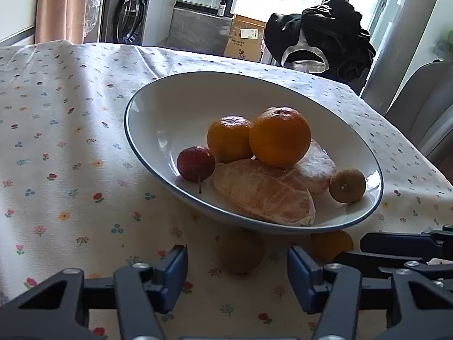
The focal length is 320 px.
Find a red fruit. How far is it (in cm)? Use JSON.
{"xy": [196, 162], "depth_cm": 21.1}
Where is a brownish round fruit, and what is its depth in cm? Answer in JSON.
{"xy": [347, 183], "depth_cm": 21.4}
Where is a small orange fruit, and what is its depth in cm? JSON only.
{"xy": [281, 134], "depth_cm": 20.2}
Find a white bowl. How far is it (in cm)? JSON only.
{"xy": [170, 114], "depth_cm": 25.6}
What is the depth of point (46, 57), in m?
0.341
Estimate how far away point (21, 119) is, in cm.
23.0
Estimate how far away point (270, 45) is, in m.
1.143
